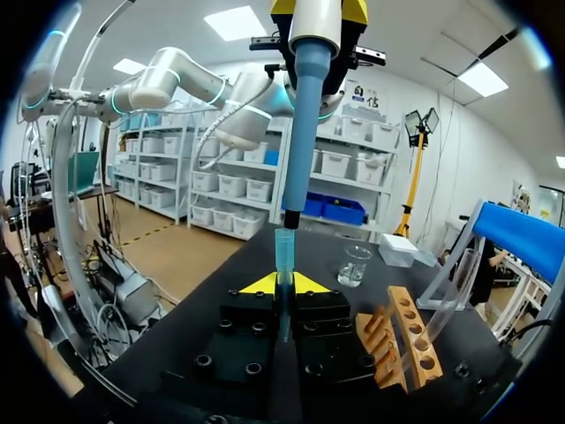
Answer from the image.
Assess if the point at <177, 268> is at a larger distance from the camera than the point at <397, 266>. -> Yes.
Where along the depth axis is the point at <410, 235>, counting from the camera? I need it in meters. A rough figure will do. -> 2.1
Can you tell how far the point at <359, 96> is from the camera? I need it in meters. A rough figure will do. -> 2.0
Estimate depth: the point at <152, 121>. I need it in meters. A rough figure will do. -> 2.4
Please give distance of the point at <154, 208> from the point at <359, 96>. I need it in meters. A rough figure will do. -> 3.4
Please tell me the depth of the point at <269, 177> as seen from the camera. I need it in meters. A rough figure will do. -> 2.4
